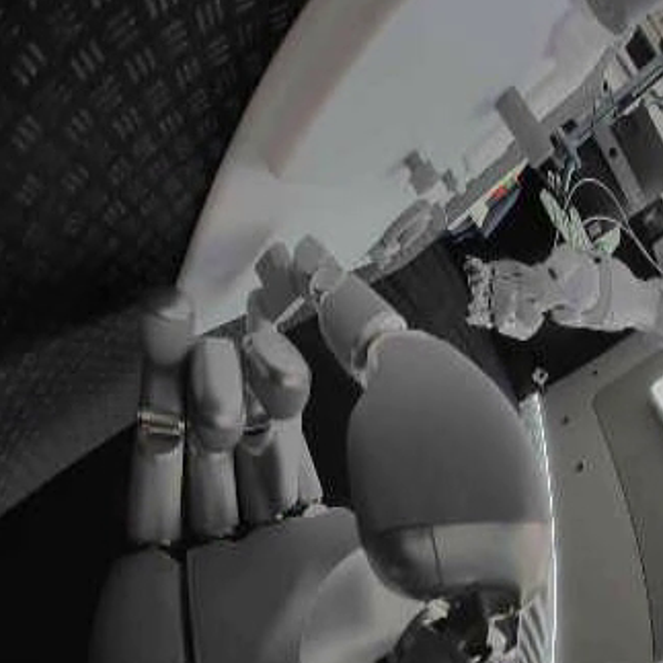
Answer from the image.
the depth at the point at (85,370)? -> Close to 10.0 centimetres.
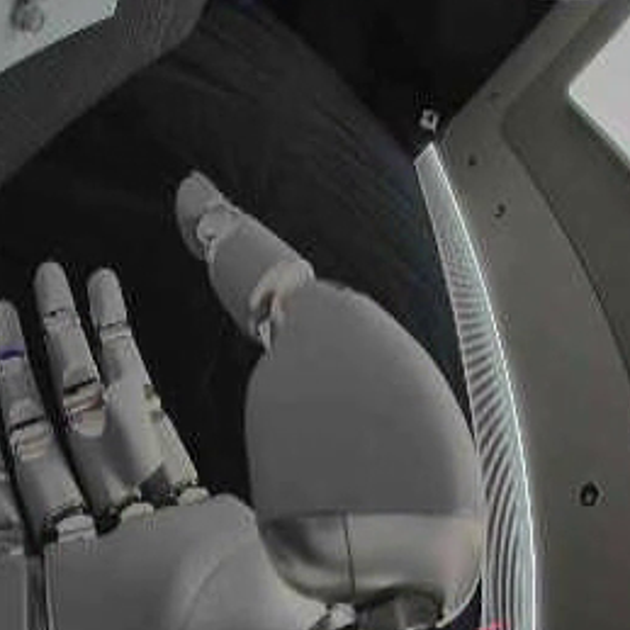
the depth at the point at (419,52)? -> Close to 255.8 centimetres.
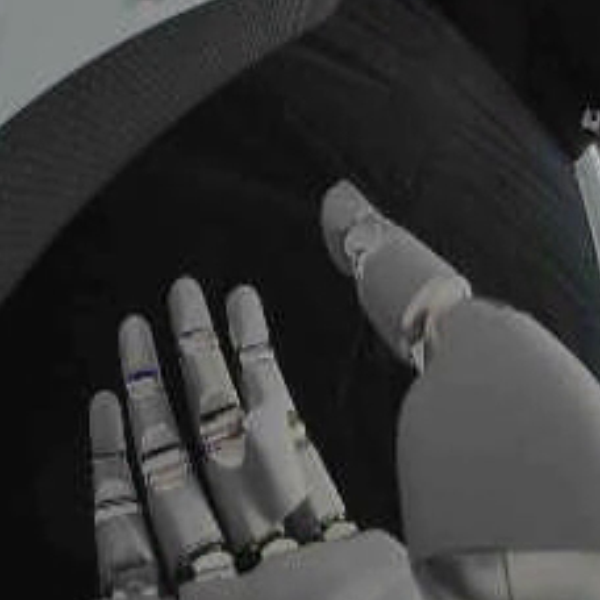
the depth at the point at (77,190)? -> Close to 28.1 centimetres.
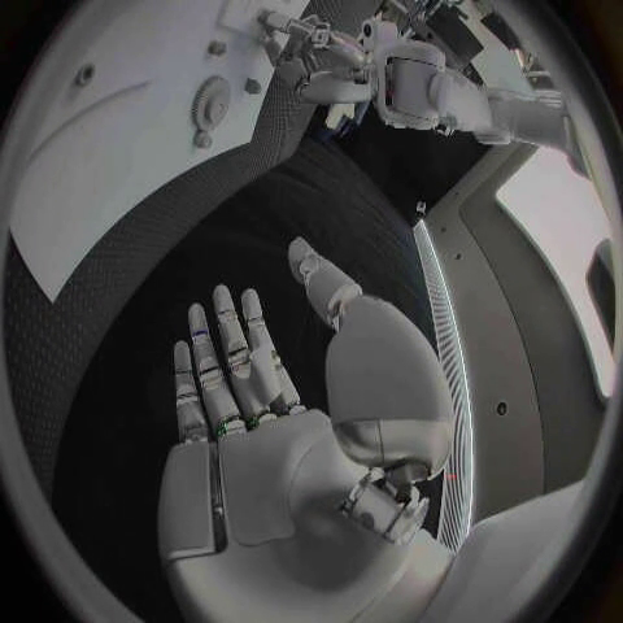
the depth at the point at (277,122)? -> Close to 34.6 centimetres.
